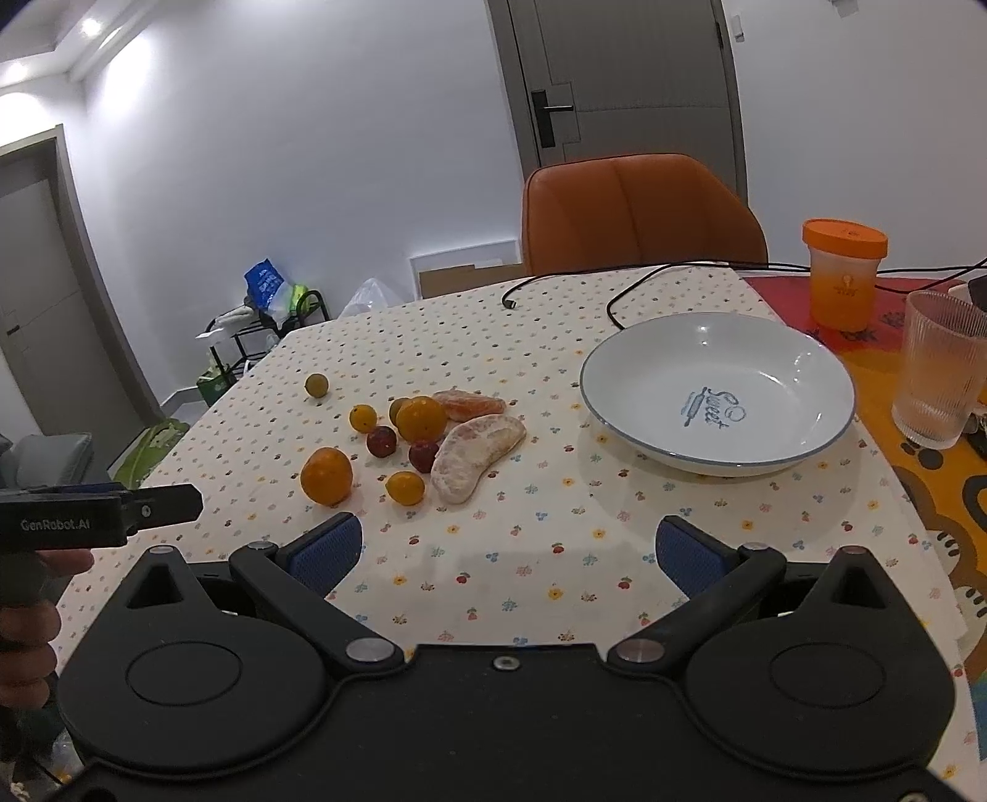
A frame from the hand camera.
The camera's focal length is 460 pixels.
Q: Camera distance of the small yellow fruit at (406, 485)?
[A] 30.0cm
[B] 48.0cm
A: A
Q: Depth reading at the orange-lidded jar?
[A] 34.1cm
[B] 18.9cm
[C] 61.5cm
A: A
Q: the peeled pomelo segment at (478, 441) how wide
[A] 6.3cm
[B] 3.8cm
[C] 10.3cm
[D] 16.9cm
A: B
